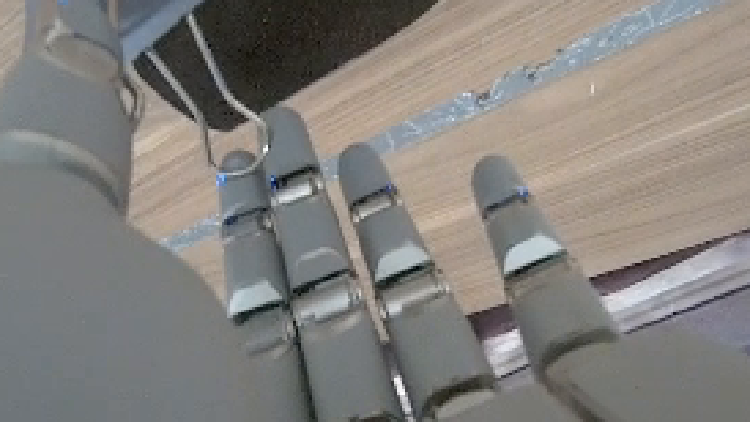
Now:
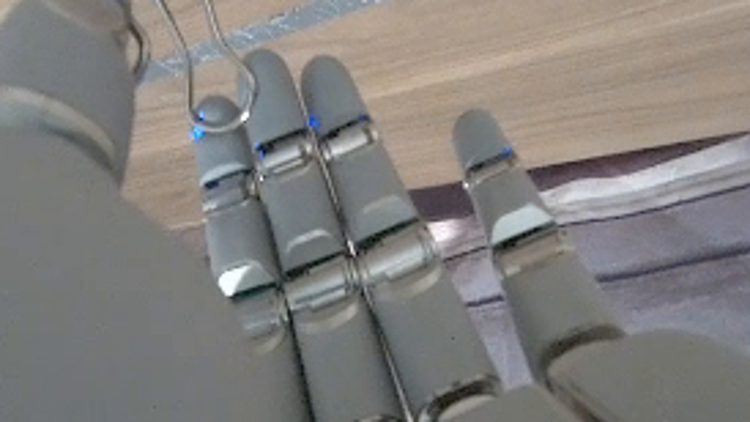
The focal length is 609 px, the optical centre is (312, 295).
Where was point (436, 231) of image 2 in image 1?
hidden
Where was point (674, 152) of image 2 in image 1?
[659, 265]
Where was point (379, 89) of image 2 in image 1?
hidden
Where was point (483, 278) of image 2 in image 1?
hidden
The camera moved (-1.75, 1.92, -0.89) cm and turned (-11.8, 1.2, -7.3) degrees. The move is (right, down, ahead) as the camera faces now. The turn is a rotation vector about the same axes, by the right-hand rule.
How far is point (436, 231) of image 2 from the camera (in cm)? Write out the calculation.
In image 1: hidden, so can't triangulate
Depth ≈ 58.1 cm
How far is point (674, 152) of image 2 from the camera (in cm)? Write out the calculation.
In image 1: (659, 265)
Lens distortion: small, but non-square pixels can throw off triangulation
Depth ≈ 49.7 cm
